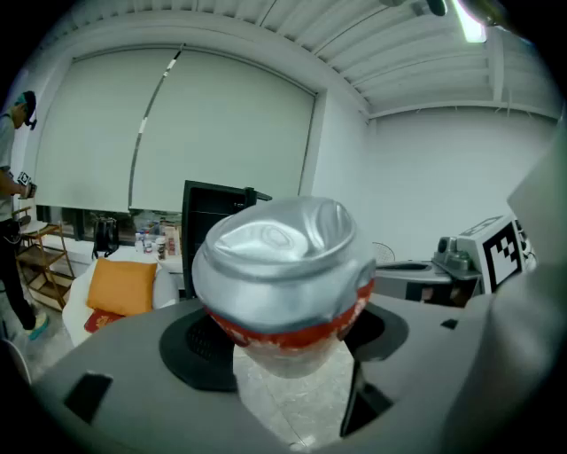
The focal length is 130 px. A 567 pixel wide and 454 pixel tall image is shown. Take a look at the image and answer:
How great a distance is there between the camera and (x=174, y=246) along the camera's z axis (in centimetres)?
102.2

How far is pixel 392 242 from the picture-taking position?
1.534 meters

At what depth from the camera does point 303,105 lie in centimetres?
134.6

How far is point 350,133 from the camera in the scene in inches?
60.47

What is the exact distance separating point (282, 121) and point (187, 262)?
64.14 inches

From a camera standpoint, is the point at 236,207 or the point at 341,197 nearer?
the point at 236,207

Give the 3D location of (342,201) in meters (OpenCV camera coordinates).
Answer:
(0.767, -0.332, 1.684)

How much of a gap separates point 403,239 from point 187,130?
2703 millimetres

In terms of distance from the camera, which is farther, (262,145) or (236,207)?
(262,145)

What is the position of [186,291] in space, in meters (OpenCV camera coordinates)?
(-0.636, 0.419, 0.702)

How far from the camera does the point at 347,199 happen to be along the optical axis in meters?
1.728

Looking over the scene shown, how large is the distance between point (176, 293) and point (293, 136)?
1864 millimetres

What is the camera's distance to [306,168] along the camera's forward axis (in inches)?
59.21

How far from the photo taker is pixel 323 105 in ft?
4.219

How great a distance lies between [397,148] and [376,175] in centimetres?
51.8

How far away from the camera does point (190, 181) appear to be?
59.7 cm

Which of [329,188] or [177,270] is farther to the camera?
[329,188]
